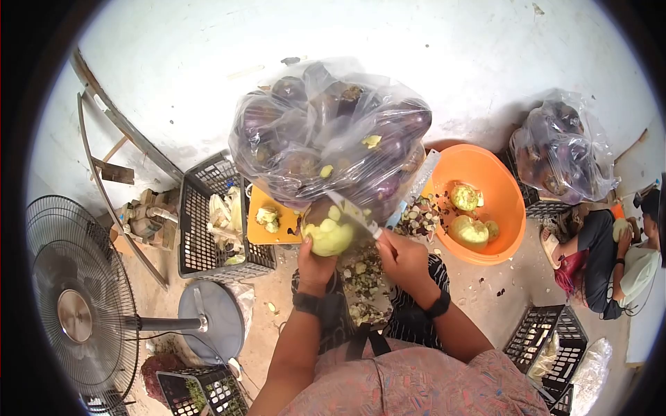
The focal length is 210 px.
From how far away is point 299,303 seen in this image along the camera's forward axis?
1.223ft

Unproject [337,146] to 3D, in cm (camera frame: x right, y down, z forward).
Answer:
(-2.8, -14.3, 39.9)

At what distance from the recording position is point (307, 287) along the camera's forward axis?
0.392m

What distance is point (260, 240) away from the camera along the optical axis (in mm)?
603

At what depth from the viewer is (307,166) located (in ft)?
1.319

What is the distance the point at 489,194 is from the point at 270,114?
974 millimetres

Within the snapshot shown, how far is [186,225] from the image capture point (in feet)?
2.175

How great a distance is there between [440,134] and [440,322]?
0.822m

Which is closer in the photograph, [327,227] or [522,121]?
[327,227]

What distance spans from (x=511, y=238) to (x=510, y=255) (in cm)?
17.4

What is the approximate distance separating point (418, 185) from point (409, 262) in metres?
0.361

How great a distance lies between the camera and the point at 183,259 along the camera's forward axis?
601mm

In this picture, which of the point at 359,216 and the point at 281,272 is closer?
the point at 359,216

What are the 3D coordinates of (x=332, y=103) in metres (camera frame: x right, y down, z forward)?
(-0.048, -0.283, 0.461)

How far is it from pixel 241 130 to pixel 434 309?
1.601ft

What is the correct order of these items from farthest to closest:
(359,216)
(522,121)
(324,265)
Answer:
(522,121)
(324,265)
(359,216)

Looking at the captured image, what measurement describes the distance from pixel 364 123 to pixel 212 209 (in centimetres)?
87.2

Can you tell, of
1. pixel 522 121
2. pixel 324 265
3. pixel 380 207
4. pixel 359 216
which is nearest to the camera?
pixel 359 216

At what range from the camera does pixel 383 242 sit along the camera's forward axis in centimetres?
35.9

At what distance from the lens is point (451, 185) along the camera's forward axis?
0.939m

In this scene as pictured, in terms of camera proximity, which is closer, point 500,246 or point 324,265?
point 324,265

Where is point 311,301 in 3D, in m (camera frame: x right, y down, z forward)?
(-0.078, 0.156, 0.381)

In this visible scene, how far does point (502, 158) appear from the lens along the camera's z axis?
2.998ft
